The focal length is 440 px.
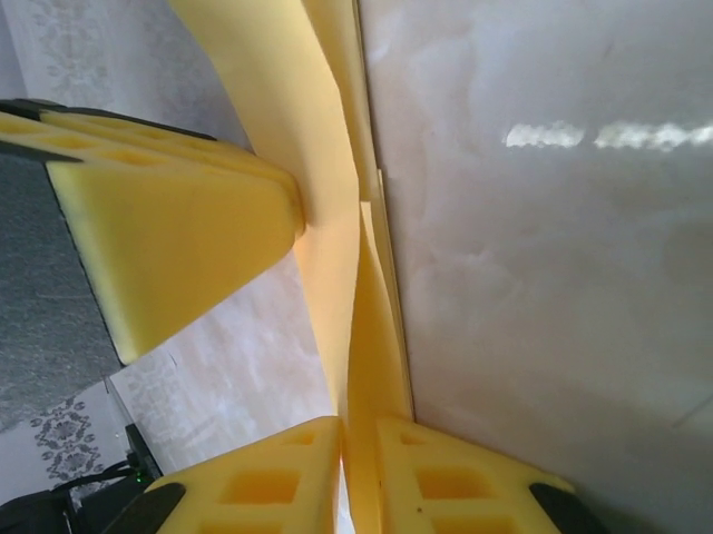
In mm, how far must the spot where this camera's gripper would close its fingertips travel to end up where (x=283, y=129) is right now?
68

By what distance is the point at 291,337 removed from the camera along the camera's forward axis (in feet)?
0.400

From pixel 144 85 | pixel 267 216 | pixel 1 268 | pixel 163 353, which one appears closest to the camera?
pixel 1 268

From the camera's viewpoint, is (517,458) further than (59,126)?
No

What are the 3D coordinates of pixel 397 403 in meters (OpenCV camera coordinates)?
(0.008, 0.026, 0.087)

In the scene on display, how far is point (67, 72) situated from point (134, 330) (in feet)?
0.990

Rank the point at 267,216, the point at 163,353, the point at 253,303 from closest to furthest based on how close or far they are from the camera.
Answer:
1. the point at 267,216
2. the point at 253,303
3. the point at 163,353

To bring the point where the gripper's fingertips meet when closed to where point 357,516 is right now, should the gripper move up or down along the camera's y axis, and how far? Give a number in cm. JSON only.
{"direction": "down", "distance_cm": 1.8}

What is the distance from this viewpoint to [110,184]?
6.3 centimetres

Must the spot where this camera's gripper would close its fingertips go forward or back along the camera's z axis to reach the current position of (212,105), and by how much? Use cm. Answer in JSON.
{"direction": "forward", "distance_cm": 3.4}

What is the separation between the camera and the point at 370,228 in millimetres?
79

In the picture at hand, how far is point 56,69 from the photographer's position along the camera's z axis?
31.2cm

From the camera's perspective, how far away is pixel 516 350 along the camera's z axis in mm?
65

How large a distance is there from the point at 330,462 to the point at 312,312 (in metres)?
0.039

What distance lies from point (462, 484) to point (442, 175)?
50 millimetres

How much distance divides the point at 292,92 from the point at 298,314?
0.055m

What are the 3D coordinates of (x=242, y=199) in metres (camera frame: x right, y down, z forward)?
(-0.021, -0.013, 0.079)

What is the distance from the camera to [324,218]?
90 mm

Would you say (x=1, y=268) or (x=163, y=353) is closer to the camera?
(x=1, y=268)

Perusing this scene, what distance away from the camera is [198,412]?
0.739 ft

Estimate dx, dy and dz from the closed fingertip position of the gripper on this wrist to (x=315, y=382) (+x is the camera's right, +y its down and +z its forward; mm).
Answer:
(-12, -6, 23)

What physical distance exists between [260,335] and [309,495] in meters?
0.082

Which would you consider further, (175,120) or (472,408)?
(175,120)

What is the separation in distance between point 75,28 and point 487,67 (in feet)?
0.879

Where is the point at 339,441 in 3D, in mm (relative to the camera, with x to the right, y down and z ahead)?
(-4, 34, 87)

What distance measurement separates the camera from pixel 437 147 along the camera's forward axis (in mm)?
68

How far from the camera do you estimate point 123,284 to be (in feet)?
0.209
